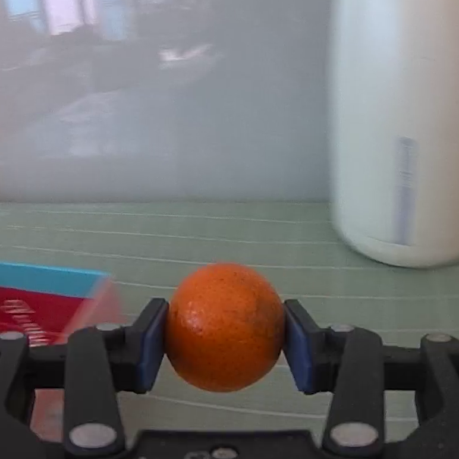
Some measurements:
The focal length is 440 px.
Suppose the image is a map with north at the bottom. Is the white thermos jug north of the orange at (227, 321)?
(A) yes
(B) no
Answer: B
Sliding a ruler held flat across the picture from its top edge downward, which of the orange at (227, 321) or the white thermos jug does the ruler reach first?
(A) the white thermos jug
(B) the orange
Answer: A
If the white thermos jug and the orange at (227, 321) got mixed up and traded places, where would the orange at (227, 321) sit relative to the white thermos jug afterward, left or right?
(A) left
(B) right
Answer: B
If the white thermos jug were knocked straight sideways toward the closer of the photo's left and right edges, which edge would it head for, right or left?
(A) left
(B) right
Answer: B
